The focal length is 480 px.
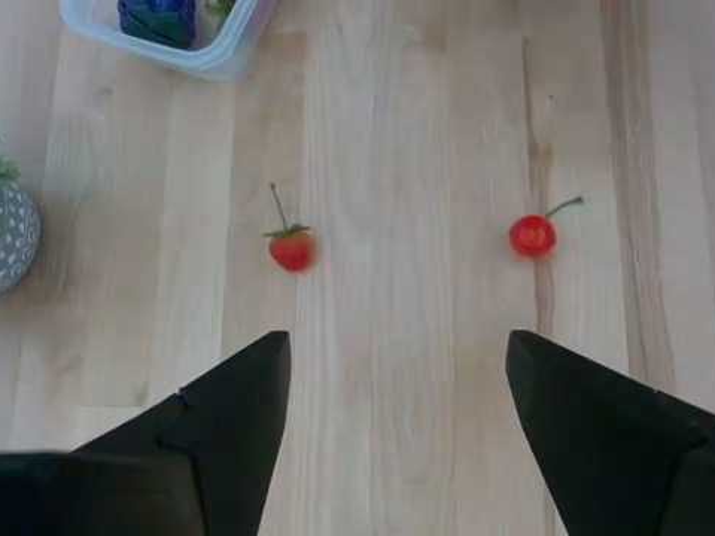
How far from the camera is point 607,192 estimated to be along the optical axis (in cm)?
27.8

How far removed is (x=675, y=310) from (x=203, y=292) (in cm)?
27.6

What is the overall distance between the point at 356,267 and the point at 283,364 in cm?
19.7

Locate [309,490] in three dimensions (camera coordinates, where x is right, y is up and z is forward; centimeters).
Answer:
(-2.8, -12.8, 27.4)

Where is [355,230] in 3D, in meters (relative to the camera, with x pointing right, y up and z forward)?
(-0.001, 0.023, 0.298)

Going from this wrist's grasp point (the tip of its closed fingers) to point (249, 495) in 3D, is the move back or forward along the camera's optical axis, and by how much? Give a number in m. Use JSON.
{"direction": "back", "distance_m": 0.030}

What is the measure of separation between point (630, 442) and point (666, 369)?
0.766ft

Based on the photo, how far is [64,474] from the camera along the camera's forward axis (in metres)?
0.038

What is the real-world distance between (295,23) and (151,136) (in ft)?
0.415

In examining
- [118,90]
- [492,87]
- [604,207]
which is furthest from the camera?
[118,90]

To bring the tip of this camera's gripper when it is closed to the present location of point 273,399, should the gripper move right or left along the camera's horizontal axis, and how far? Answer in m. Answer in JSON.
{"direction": "left", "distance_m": 0.026}

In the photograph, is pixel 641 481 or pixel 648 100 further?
pixel 648 100

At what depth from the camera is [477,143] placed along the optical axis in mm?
296

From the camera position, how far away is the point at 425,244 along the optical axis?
290mm

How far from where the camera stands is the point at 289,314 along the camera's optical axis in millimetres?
295

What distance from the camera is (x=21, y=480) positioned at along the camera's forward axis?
35 mm

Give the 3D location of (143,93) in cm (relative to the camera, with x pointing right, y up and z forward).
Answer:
(-15.1, 12.4, 34.0)

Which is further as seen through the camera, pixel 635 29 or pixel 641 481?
pixel 635 29

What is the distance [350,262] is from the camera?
295mm

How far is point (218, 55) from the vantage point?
11.02 inches

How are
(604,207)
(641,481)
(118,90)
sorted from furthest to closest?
(118,90)
(604,207)
(641,481)

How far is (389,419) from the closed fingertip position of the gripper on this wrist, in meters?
0.178

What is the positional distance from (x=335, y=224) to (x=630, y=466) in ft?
0.812

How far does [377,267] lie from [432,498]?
0.438ft

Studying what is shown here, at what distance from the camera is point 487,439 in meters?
0.264

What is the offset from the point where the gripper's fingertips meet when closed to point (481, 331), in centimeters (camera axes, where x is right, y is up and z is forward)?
(6.1, -1.6, 16.6)

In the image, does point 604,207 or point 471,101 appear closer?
point 604,207
